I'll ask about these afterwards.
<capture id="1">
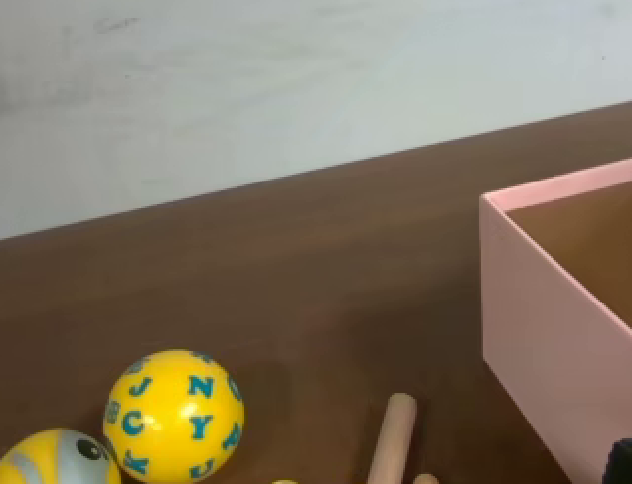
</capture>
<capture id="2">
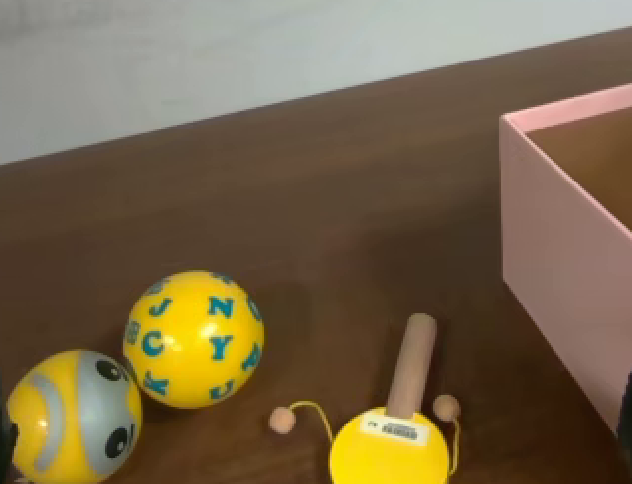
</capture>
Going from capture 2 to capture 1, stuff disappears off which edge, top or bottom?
Bottom
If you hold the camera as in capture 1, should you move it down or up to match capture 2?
Down
